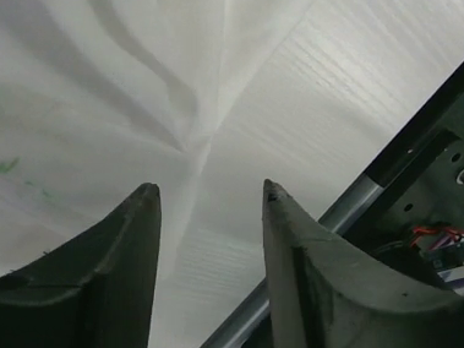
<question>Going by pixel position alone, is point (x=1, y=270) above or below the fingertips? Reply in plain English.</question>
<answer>Point (x=1, y=270) appears below the fingertips in the photo.</answer>
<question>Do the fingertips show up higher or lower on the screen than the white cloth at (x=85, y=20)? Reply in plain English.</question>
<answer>The fingertips are lower in the image.</answer>
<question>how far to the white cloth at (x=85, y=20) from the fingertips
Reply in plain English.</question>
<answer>Straight-line range from the fingertips to the white cloth at (x=85, y=20): 7.2 cm.</answer>
